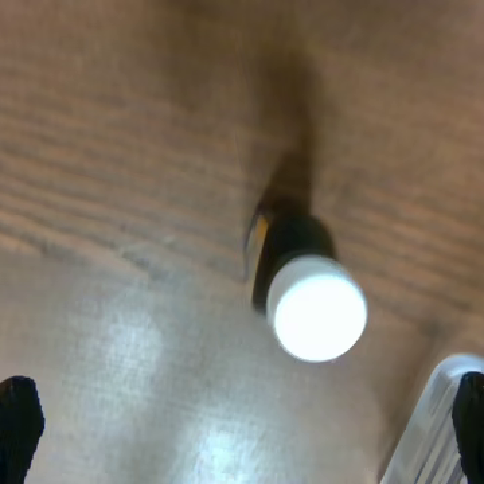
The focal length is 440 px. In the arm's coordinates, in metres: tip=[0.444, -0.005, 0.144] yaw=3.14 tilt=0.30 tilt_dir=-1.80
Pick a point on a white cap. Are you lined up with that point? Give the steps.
White cap: at (316, 297)
Where the gripper would land: (218, 260)
Offset right in the picture ≈ 0.028 m
Offset up in the picture ≈ 0.010 m (measured in the arm's xy plane; from this camera angle, the point appears below the landing spot)
Picture right, in the arm's axes = (cos(yaw), sin(yaw)) = (cos(3.14), sin(3.14)) = (-1.000, 0.002)
Picture up, in the arm's axes = (-sin(yaw), cos(yaw)) = (-0.002, -1.000)
Move = offset right · picture right + offset up · picture up = 0.028 · (-1.000, 0.002) + 0.010 · (-0.002, -1.000) = (-0.028, -0.010) m
Goal = tip + move = (0.444, -0.005) + (-0.028, -0.010) = (0.416, -0.015) m
Distance to move = √((-0.028)² + (-0.010)²) = 0.030 m
Lined up (within 0.02 m)? 0.030 ≥ 0.02, so no
